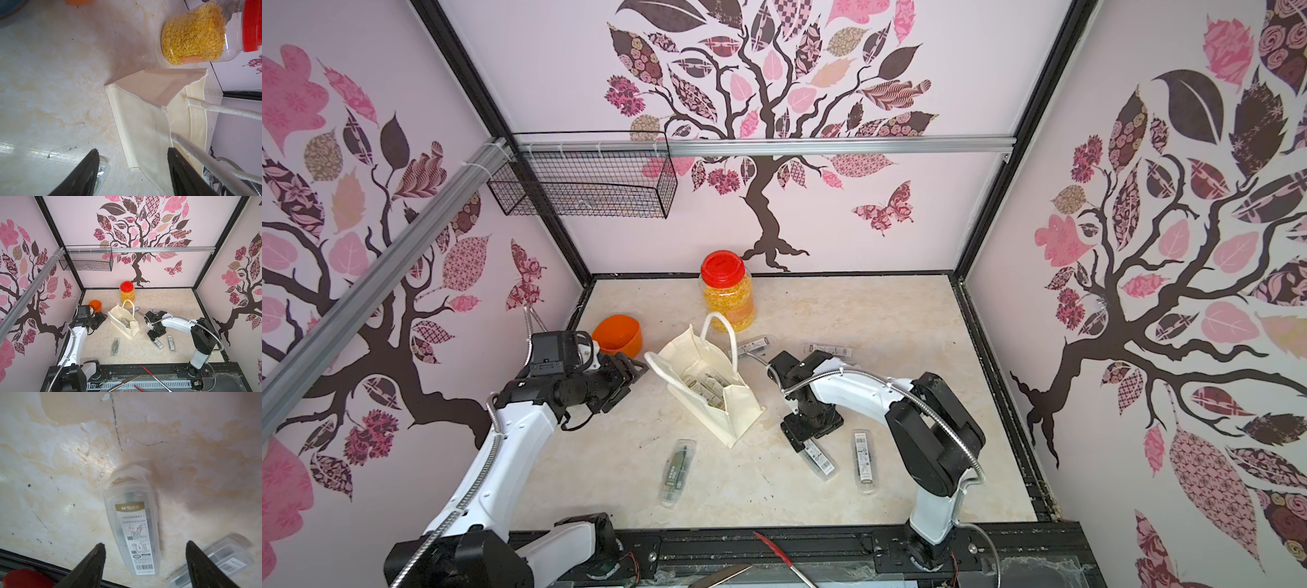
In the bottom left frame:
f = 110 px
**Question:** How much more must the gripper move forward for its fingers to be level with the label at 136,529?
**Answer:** 13 mm

